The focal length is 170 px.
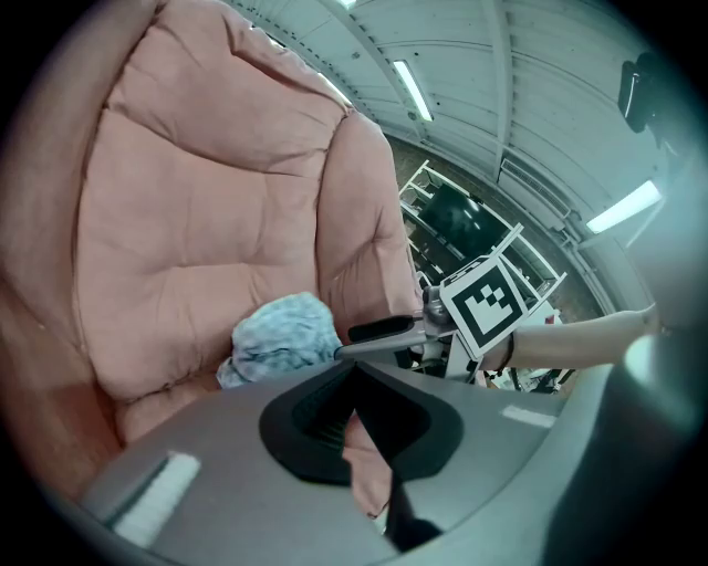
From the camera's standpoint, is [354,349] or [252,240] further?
[252,240]

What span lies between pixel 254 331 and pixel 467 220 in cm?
311.0

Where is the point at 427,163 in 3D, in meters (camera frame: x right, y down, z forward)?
(1.519, -2.438, 2.826)

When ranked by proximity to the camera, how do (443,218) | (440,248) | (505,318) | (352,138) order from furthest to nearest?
(440,248) > (443,218) > (352,138) > (505,318)

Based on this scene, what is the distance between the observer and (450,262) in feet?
9.028

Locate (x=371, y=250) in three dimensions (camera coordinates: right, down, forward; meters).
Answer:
(0.037, -0.065, 0.338)

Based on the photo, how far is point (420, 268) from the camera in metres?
2.977

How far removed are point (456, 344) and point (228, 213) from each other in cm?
30.5

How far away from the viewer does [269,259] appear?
0.253 m

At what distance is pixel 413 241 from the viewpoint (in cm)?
311.4

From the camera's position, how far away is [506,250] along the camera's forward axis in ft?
8.145

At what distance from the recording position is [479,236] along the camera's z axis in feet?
7.336

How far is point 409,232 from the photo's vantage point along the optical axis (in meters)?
3.099

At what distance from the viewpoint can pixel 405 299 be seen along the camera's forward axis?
32.0 centimetres

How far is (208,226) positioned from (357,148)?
31.9 centimetres

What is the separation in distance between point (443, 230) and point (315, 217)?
2869 millimetres

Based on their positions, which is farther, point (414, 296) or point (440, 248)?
point (440, 248)
